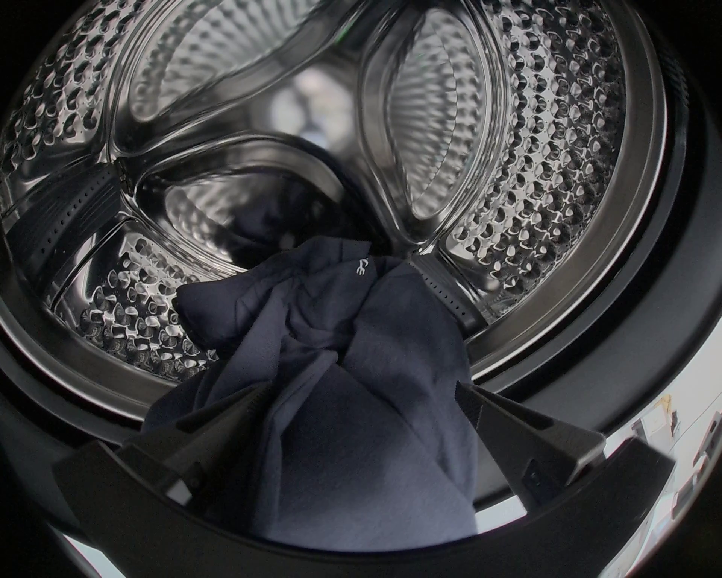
Input: If I'm looking through this camera, how far away is pixel column 382, row 197?
a: 15.8 cm
b: 23.4 cm
Output: b
Input: the depth at pixel column 208, row 246?
a: 23.4 cm
b: 43.5 cm
Output: a
Input: Of pixel column 444, row 177 and pixel column 376, row 136, which has the smaller depth?
a: pixel column 376, row 136
b: pixel column 444, row 177
Output: a
Input: So which is further, pixel column 269, row 248 or pixel column 371, row 190?
a: pixel column 371, row 190
b: pixel column 269, row 248
Output: b
Input: Please estimate how far pixel column 269, row 248 lies from pixel column 382, row 197.
a: 17.4 cm
b: 11.4 cm
Output: a
Input: please estimate depth for pixel column 475, row 187
a: 16.0 cm
b: 25.0 cm
Output: b
